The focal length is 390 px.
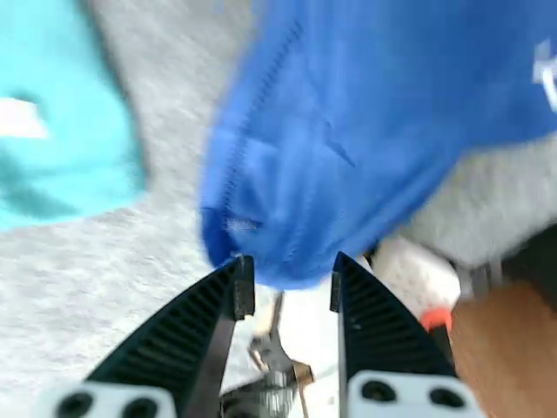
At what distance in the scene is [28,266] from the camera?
196 mm

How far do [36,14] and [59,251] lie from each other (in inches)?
4.25

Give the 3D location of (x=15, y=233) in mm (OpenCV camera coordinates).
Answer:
(-117, 14, 183)

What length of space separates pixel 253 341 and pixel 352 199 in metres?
0.12

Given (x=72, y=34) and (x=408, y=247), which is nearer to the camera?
(x=72, y=34)

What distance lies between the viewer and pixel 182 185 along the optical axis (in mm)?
183

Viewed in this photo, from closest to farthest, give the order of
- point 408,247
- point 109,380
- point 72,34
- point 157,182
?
point 109,380 → point 72,34 → point 157,182 → point 408,247

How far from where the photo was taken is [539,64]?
0.17 meters

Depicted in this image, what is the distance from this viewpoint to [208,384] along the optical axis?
9.1 centimetres

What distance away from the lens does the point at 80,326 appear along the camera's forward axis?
0.23 m

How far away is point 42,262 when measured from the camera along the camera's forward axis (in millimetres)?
196

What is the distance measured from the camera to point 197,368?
0.279 feet

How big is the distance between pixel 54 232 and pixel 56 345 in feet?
0.28

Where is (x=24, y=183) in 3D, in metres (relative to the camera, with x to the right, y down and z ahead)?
(-0.102, -0.009, 0.167)

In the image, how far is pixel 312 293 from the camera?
23.1cm

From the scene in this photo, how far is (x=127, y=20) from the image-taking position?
0.459 ft

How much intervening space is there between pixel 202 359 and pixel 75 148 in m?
0.12

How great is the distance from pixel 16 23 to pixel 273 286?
0.16 m

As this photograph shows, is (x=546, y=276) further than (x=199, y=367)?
Yes

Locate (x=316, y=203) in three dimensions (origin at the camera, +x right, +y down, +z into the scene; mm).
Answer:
(23, 0, 189)

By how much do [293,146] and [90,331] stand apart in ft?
0.53

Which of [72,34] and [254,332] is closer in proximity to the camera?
[72,34]

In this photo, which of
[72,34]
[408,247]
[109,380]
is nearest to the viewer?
[109,380]
